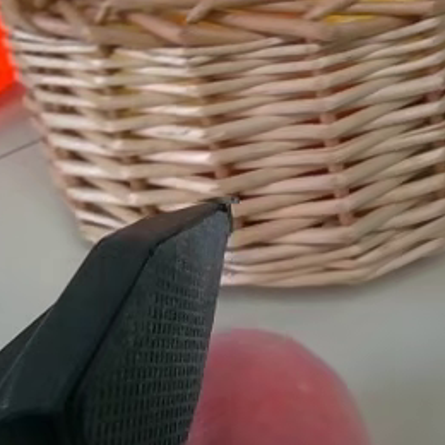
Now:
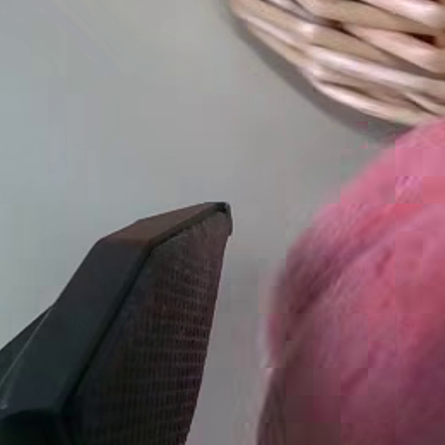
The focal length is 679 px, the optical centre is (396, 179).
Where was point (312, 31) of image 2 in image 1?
hidden
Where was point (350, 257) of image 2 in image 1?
hidden
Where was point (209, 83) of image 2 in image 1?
hidden
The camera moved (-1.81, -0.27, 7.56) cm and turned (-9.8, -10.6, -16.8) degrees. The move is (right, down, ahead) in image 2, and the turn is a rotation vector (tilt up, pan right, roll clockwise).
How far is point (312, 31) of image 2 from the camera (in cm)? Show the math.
Match in image 1: hidden, so can't triangulate
Estimated depth ≈ 15.6 cm
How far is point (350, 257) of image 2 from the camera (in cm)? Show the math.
Match in image 1: hidden, so can't triangulate
Estimated depth ≈ 8.1 cm
